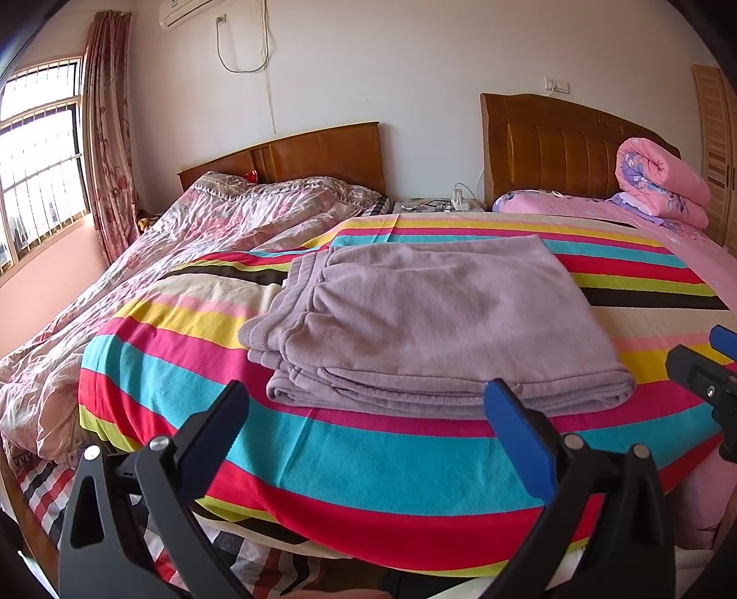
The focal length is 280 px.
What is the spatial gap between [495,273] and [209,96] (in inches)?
84.50

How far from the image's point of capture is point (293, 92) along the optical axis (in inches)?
52.60

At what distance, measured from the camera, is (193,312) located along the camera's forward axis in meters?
0.338

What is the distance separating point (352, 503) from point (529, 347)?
17.2cm

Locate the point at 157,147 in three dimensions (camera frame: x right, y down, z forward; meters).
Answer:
(-1.687, -1.253, 1.546)

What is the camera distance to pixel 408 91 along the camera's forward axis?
1.272 metres

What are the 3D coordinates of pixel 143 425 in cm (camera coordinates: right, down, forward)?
(-24.9, 13.5, 22.0)

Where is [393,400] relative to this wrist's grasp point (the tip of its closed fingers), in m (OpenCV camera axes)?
(0.018, 0.032, 0.060)

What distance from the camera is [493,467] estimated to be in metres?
0.160

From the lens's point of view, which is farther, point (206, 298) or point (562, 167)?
point (562, 167)

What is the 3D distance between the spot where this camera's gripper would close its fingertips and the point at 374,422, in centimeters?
9.6

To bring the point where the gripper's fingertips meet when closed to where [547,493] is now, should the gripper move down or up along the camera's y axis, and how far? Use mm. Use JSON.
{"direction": "down", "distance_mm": 17}

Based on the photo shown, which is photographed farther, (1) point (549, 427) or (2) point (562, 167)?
(2) point (562, 167)

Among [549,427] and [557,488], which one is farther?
[549,427]

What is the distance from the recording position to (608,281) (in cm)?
31.1

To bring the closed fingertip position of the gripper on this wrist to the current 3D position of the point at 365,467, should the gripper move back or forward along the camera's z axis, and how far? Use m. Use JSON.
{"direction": "forward", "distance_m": 0.046}

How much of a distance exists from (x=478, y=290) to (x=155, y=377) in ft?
1.215

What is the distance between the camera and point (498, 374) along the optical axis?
17.6cm

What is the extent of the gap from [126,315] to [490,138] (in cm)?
168.5

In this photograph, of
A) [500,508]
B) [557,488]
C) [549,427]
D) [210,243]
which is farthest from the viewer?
[210,243]

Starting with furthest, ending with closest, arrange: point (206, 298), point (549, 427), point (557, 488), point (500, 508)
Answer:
point (206, 298), point (500, 508), point (549, 427), point (557, 488)

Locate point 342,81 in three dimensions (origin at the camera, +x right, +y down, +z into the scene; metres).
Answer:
(-0.145, -1.289, 1.276)

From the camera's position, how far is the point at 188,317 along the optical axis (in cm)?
33.0

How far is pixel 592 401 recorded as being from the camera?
6.58 inches

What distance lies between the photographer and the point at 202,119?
1439mm

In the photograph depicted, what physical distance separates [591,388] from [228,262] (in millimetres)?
545

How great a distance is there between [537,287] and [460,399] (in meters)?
0.151
